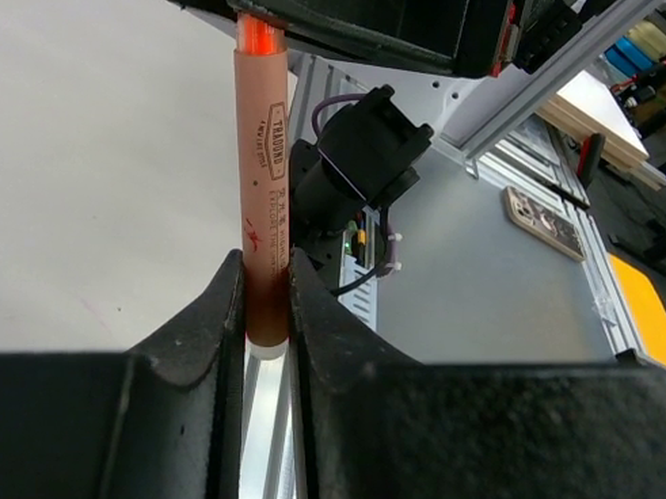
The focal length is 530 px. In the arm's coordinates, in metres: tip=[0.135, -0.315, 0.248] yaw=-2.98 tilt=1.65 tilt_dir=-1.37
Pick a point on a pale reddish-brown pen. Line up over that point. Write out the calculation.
Pale reddish-brown pen: pixel (263, 172)
Spot straight below the gripper: (77, 487)
Gap right in the picture ≈ -0.020 m, after correcting for the viewing angle (in raw pixels, the point is right of the landing spot)
Gap up in the picture ≈ -0.008 m, after correcting for the viewing angle (in raw pixels, the point is above the landing spot)
Picture right, in the arm's axes = (cos(yaw), sin(yaw)) = (cos(-2.98), sin(-2.98)) = (-0.987, -0.161)
Picture up, in the arm's axes = (-sin(yaw), cos(yaw)) = (0.161, -0.987)
Move = gap right × picture right + gap up × picture up = -0.020 × (-0.987, -0.161) + (-0.008) × (0.161, -0.987) = (0.018, 0.011) m
Target = tip + move = (0.135, -0.315) + (0.018, 0.011) = (0.153, -0.304) m
Length of the move = √(0.018² + 0.011²) = 0.021 m
Lined up already (within 0.02 m)? 0.021 ≥ 0.02, so no
